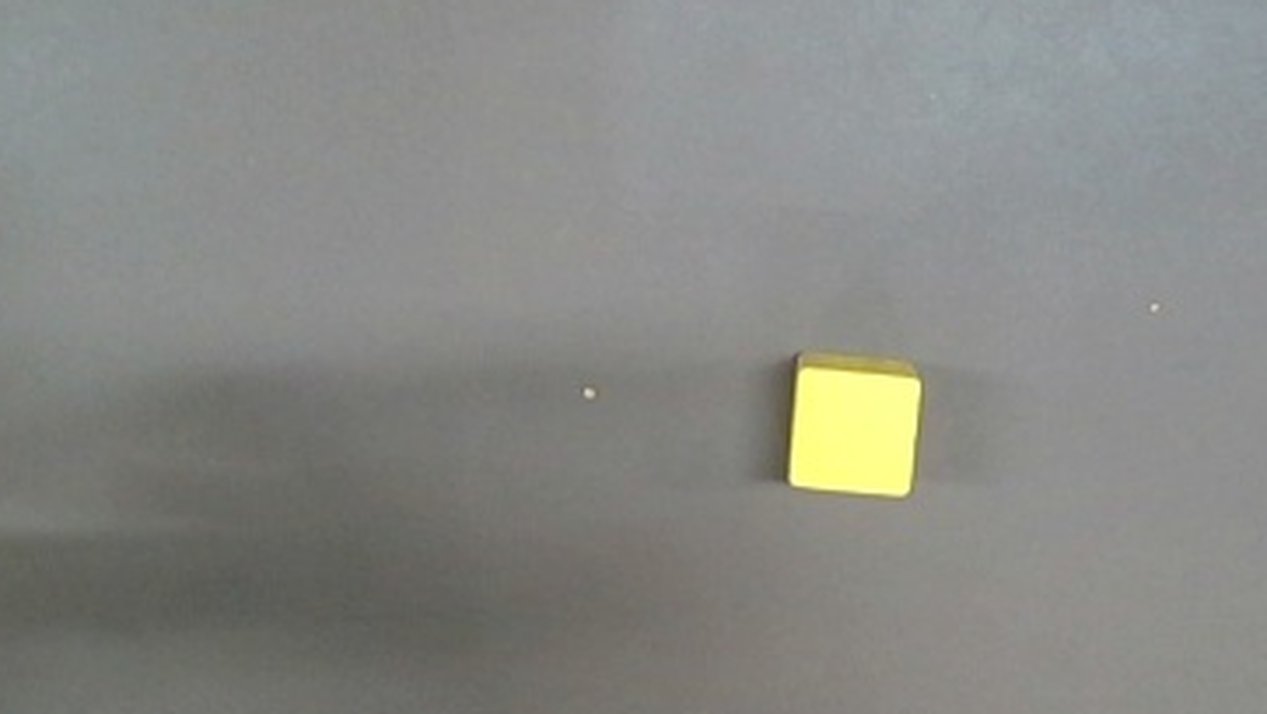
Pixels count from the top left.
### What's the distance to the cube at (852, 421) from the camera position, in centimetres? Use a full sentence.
The distance from the camera to the cube at (852, 421) is 54.3 cm.

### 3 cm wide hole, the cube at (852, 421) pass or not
No.

